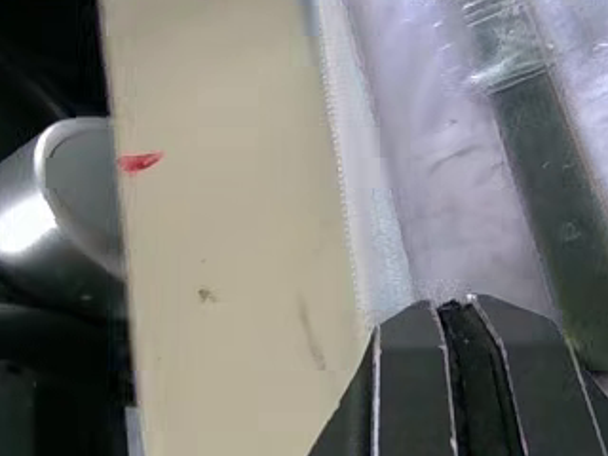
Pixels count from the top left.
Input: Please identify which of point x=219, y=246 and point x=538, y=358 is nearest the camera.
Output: point x=538, y=358
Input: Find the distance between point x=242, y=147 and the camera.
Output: 14 cm
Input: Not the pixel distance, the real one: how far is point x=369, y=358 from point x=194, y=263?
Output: 6 cm
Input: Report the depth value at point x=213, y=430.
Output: 12 cm
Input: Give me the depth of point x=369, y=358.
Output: 8 cm
